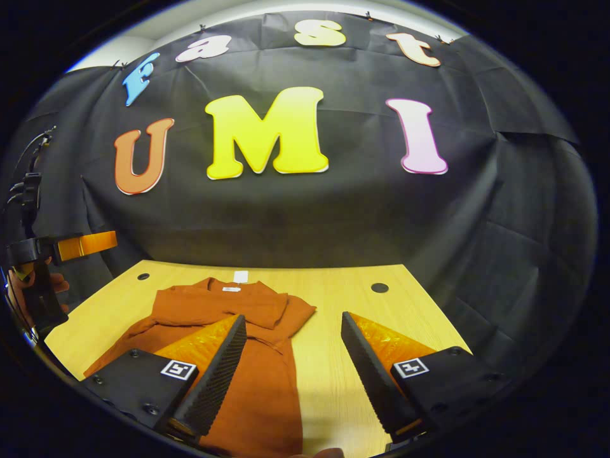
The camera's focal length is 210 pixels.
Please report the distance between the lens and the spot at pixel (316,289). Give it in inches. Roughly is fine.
23 in.
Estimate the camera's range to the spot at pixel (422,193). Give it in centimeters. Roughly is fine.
57 cm.
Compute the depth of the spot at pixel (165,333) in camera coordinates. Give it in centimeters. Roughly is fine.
33 cm.
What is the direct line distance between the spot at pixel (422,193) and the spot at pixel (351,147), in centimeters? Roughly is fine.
28 cm.
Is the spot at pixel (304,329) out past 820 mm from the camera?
No.
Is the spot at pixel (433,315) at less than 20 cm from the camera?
No.
